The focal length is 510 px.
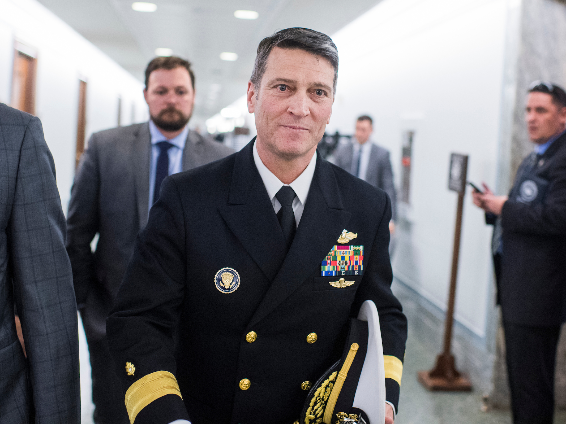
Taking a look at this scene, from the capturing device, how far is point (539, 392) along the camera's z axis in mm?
2727

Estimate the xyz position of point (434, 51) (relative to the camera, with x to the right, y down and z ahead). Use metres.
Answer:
(1.51, -1.60, 5.04)

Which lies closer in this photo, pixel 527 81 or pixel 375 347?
pixel 375 347

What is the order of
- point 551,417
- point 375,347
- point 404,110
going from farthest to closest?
point 404,110 → point 551,417 → point 375,347

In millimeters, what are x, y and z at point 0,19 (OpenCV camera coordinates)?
(-3053, -2085, 5550)

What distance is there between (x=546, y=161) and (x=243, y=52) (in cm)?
786

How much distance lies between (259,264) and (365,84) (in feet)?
21.8

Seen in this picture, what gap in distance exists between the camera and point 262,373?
125 centimetres

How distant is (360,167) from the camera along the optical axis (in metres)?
5.52

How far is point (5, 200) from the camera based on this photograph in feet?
3.74

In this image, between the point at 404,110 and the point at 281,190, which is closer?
the point at 281,190

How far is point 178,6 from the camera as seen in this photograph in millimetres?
6373

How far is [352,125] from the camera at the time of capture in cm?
829

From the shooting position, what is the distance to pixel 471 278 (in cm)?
405

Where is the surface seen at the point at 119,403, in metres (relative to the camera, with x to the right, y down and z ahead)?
(-0.73, 0.85, 2.27)

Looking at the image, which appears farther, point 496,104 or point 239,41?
point 239,41

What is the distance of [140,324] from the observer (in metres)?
1.16

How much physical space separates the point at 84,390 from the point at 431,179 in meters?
3.61

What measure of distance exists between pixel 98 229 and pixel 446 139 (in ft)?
11.3

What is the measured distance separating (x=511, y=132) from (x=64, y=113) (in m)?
7.48

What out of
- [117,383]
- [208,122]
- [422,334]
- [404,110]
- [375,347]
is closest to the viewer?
[375,347]

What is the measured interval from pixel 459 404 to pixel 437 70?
311cm

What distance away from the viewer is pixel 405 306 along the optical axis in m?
5.38
